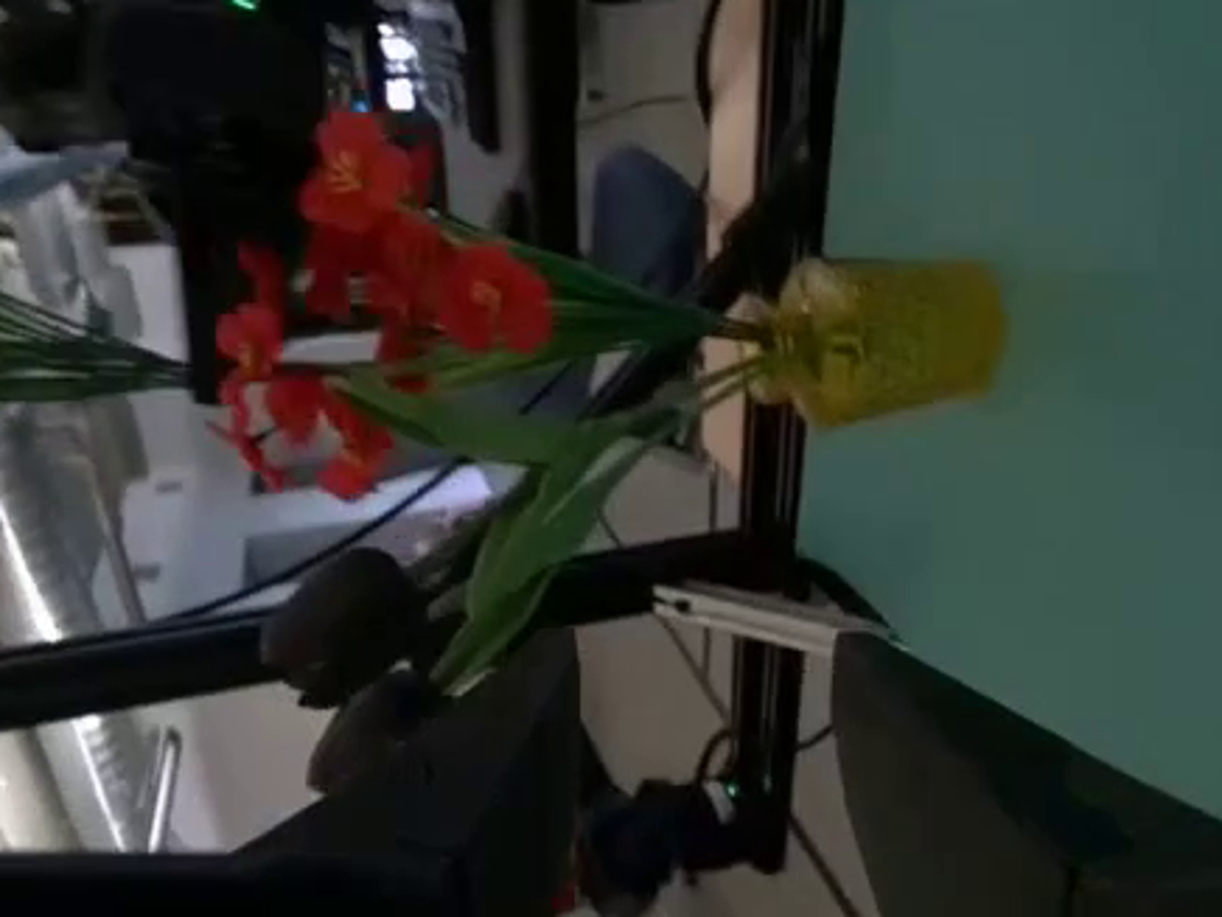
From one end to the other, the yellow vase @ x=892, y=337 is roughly 0.097 m.
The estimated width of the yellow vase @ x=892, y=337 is 0.063 m.
